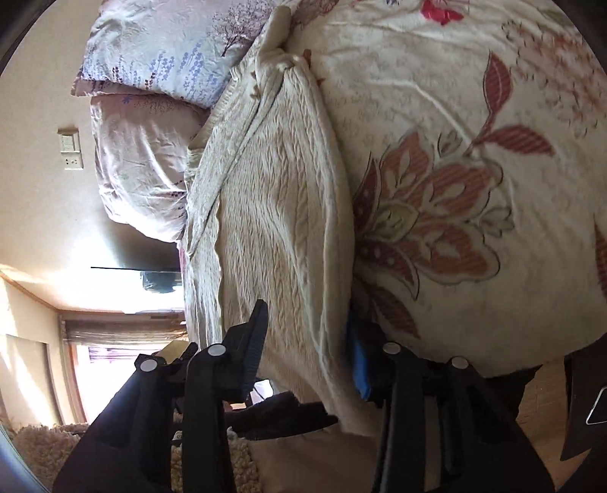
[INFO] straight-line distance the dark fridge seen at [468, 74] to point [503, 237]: no dark fridge visible
[INFO] depth reading for point [312, 270]: 5.0 inches
[INFO] range point [290, 239] to the sweater seen at [273, 212]: 1.3 inches
